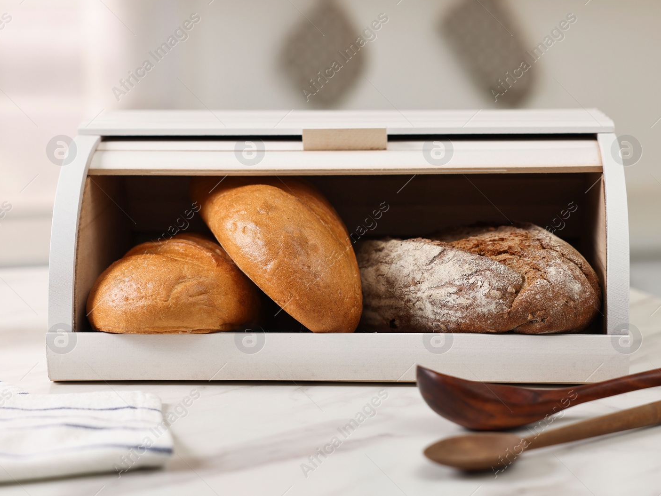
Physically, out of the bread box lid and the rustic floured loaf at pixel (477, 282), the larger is the bread box lid.
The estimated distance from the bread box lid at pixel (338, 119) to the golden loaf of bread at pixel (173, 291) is 18.5 cm.
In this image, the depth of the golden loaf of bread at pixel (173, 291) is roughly 53.2 cm.
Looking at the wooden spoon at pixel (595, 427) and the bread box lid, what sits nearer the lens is the wooden spoon.
